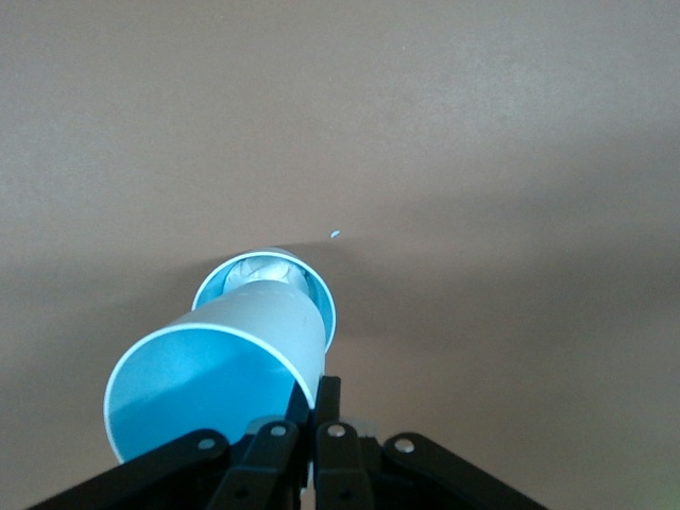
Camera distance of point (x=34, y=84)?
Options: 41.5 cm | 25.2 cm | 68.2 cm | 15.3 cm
25.2 cm
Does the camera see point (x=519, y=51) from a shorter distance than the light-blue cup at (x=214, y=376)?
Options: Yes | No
No
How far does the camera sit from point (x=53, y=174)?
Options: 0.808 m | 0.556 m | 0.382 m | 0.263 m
0.263 m
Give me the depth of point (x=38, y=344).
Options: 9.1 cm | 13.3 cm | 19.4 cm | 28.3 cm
28.3 cm
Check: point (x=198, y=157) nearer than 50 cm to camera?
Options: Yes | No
Yes
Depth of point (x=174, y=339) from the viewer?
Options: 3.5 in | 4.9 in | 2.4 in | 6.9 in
6.9 in
